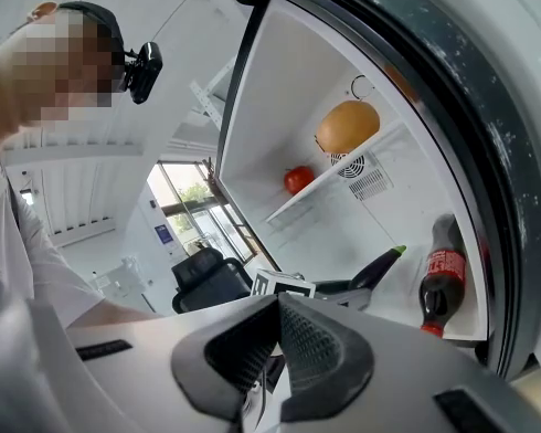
<question>Pixel (130, 287) — depth?</question>
<answer>~2.21 m</answer>
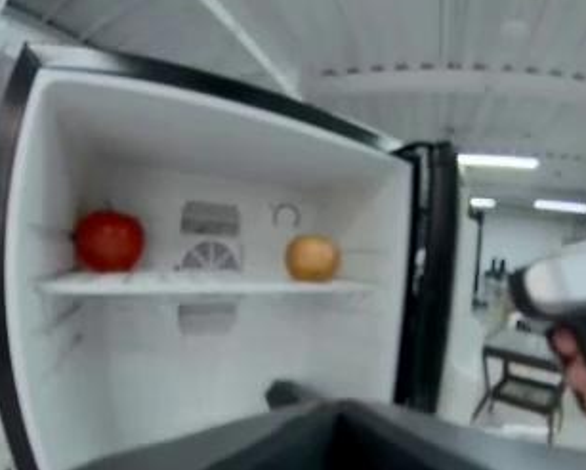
<question>Pixel (380, 98) — depth?</question>
<answer>~2.94 m</answer>
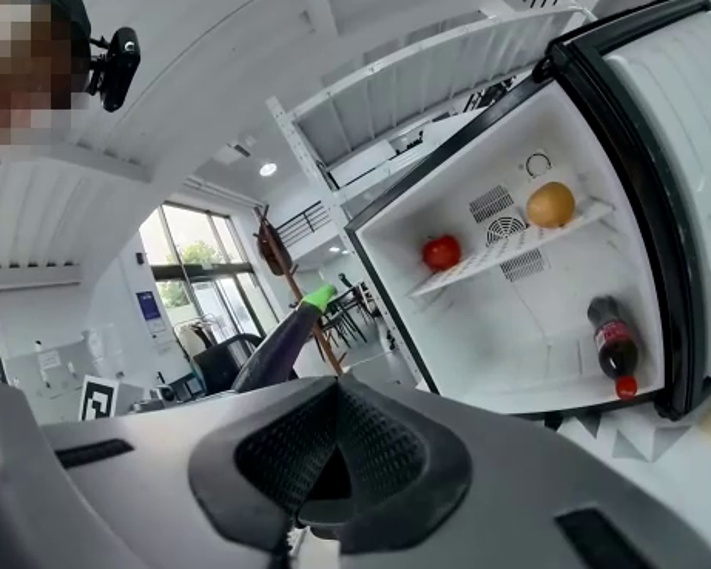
<question>Pixel (212, 364) — depth?</question>
<answer>~0.76 m</answer>
